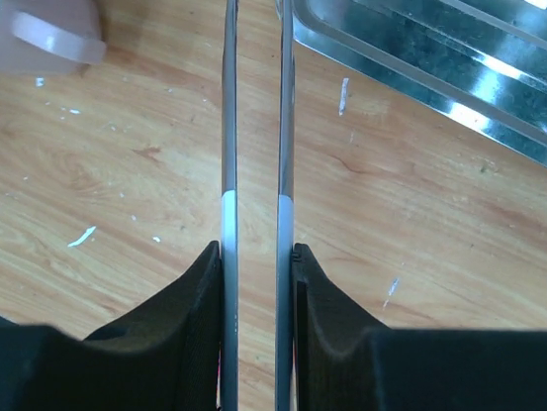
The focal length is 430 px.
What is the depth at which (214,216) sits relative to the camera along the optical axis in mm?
338

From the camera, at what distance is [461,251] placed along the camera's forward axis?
29.8 centimetres

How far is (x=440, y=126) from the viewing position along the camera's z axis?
28.8cm

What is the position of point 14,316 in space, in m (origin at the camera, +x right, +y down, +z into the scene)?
(-0.244, 0.104, 0.403)

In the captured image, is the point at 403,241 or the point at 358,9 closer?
the point at 358,9

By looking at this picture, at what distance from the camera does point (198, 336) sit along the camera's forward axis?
0.09 meters

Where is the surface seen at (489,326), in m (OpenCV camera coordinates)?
(0.154, 0.086, 0.302)

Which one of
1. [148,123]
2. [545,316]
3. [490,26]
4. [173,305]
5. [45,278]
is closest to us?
[173,305]

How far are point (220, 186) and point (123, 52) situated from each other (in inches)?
5.12

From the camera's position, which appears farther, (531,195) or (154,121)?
(154,121)

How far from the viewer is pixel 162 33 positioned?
0.32 m

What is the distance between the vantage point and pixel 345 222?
1.030 ft

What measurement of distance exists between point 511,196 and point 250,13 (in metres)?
0.22

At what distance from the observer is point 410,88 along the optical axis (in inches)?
11.00

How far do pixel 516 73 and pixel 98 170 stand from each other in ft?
1.05

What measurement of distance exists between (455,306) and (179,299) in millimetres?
265

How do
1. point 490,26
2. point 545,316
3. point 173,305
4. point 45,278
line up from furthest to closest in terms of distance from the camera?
1. point 45,278
2. point 545,316
3. point 490,26
4. point 173,305

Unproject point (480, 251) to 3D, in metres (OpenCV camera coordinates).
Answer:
(0.145, 0.032, 0.295)

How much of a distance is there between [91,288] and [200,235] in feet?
0.39

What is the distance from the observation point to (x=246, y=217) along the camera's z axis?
33.1 cm

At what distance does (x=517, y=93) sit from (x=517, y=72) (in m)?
0.01

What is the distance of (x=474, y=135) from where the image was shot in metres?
0.28

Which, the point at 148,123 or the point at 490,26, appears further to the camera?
the point at 148,123
